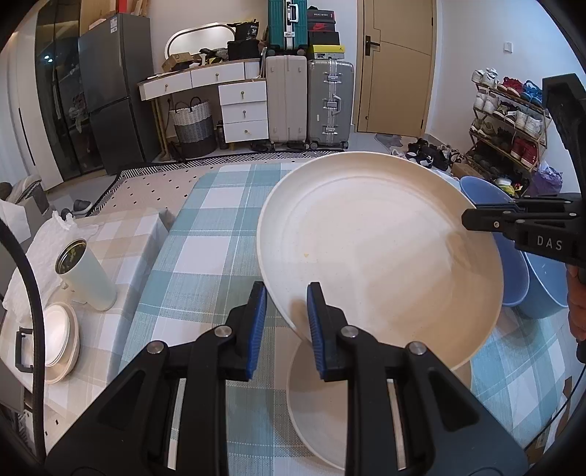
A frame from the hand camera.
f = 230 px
how much farther is pixel (192,49) compared to pixel (445,352)
Use millimetres.
About 1170 millimetres.
depth of pixel (285,259)
Use millimetres.
About 148 millimetres.
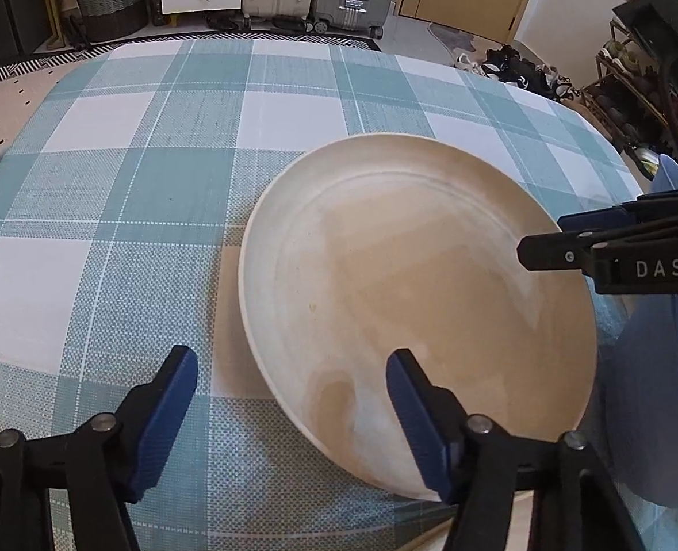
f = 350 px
how much farther is pixel (190,145) compared to pixel (99,362)
Use millimetres.
About 72 millimetres.
depth of pixel (337,95)
Use millimetres.
About 251 millimetres.
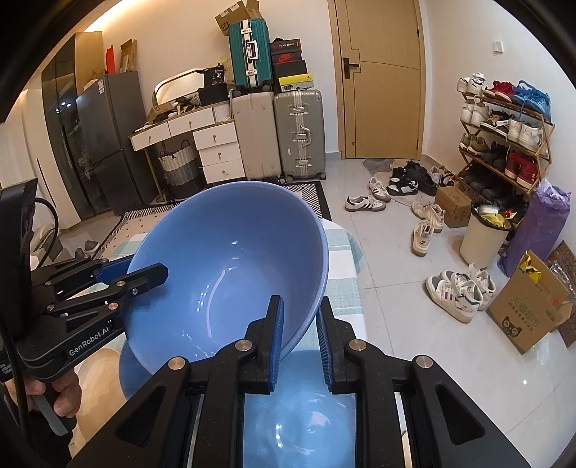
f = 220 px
how much farther is pixel (349,151) compared to pixel (359,181)
Use millimetres.
About 363 millimetres.
depth of pixel (286,59)
Use millimetres.
About 1094 millimetres.
